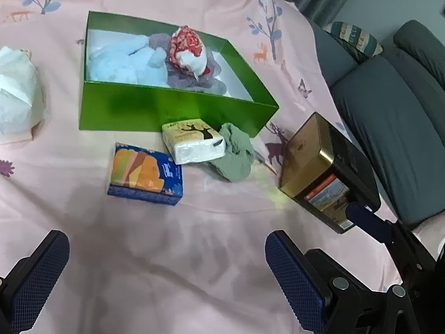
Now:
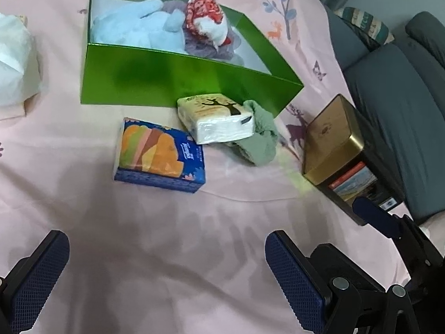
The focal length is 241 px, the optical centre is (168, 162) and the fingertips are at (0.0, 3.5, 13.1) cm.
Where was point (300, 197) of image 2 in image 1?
[277, 208]
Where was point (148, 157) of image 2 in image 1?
[134, 175]
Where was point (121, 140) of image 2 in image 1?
[113, 161]
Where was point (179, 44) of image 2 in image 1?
[162, 78]
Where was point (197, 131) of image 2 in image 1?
[175, 154]
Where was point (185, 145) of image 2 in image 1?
[166, 165]
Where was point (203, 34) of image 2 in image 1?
[184, 66]
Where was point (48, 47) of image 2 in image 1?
[50, 77]
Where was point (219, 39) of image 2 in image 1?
[198, 70]
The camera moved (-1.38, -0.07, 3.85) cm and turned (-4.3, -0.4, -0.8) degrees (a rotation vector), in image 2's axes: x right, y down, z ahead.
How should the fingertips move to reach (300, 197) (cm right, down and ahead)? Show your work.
Same point in image 1: (277, 208)
Lens distortion: too large to triangulate
Depth ≈ 25.6 cm
Right of the camera ≈ 15.9 cm
Down from the camera ≈ 4.2 cm
Offset = (right, down, depth) - fingertips = (15.9, 4.2, 25.6) - (0.0, 3.5, 13.1) = (15.9, 0.7, 12.5) cm
Would the fingertips close on that exact spot? no
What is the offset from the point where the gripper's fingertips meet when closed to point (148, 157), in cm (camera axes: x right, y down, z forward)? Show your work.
Same point in image 1: (134, 175)
Lens distortion: small
Without the rotation = (134, 175) rotated by (4.3, 0.4, 0.8) degrees = (136, 156)
Shift in x = 136 - 148 = -12 px
Pixels from centre = 136 - 168 = -32 px
Depth = (focal length * move right - pixels from centre * move ahead) / shift = (241 * (-1.38) - (-32) * 3.85) / (-12) = (-332.58 - (-123.2)) / (-12) = -209.38 / (-12) = 17.4 cm
Right of the camera = (x - centre x) * depth / focal length = (148 - 168) * 17.4 / 241 = -1.4 cm
Down from the camera = (y - centre y) * depth / focal length = (157 - 162) * 17.4 / 241 = -0.4 cm
Offset = (right, down, depth) - fingertips = (-1.4, -0.4, 17.4) - (0.0, 3.5, 13.1) = (-1.4, -3.9, 4.3) cm
Would the fingertips close on that exact spot? no
